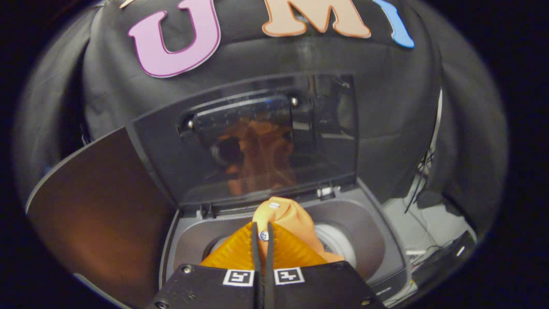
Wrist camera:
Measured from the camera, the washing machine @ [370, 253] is 18.5 cm away.
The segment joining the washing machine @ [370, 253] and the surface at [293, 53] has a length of 49.1 cm.
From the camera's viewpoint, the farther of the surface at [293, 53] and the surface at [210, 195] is the surface at [293, 53].
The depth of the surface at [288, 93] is 20.7 cm.
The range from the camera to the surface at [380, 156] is 54.1 cm.
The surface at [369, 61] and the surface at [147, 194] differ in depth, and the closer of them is the surface at [147, 194].
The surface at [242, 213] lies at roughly 27.8 cm from the camera.
